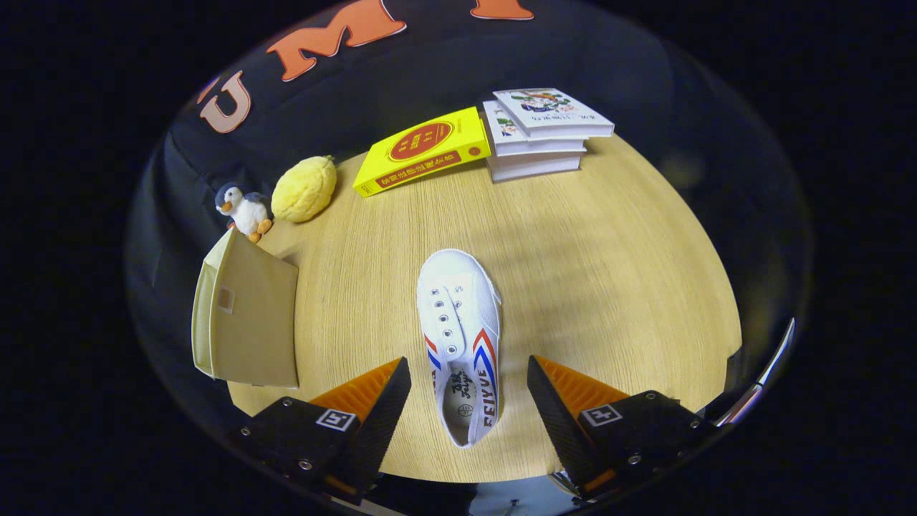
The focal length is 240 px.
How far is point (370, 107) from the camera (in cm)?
45.3
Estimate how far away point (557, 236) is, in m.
0.287
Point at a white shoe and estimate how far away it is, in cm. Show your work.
Position in the image: (461, 337)
Edges: (425, 348), (498, 348)
Size in the image = 498 - 425 = 73 px
True size ~ 6.8 cm
Depth = focal length * true size / size in the image = 240 * 6.8 / 73 = 22.4 cm
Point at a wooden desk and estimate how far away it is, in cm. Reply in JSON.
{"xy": [587, 272], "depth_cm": 25.3}
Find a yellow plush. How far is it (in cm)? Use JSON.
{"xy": [305, 188], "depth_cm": 36.6}
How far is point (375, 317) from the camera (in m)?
0.296
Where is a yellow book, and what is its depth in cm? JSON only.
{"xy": [422, 150], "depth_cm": 35.7}
